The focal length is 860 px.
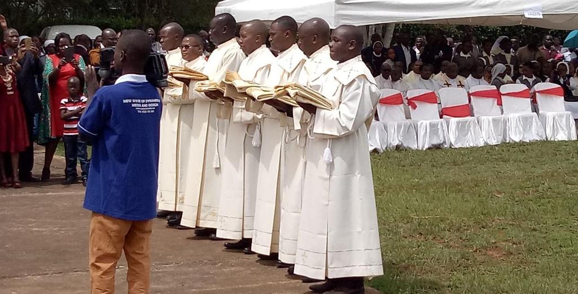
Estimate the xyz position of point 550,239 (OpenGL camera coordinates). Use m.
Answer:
(2.25, -0.80, -7.38)

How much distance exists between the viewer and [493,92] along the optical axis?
13891mm

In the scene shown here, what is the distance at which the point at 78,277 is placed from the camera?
6.30 metres

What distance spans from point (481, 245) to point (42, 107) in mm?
5876

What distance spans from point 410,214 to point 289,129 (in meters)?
2.44

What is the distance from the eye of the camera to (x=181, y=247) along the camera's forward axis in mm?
7348

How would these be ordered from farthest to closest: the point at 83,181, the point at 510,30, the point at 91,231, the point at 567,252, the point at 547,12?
1. the point at 510,30
2. the point at 547,12
3. the point at 83,181
4. the point at 567,252
5. the point at 91,231

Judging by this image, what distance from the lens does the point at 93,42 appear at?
59.5ft

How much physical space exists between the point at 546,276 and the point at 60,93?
21.4ft

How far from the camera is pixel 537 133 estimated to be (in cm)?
1391

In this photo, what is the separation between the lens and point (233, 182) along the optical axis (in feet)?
23.4

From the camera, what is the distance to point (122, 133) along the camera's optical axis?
15.6ft

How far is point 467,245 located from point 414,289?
4.61 ft

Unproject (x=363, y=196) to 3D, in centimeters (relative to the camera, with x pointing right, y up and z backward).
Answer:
(49, -33, -563)

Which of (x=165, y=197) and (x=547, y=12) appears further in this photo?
(x=547, y=12)

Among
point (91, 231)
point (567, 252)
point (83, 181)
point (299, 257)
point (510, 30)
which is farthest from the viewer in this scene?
point (510, 30)

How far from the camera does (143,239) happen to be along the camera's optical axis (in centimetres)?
508

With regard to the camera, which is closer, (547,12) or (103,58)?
(103,58)

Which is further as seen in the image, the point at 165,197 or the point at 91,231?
the point at 165,197

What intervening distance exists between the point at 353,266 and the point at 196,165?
2626 millimetres

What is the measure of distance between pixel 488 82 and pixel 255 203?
9386 millimetres

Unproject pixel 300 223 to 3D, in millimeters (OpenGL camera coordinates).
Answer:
(79, -522, -5863)

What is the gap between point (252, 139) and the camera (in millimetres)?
7023
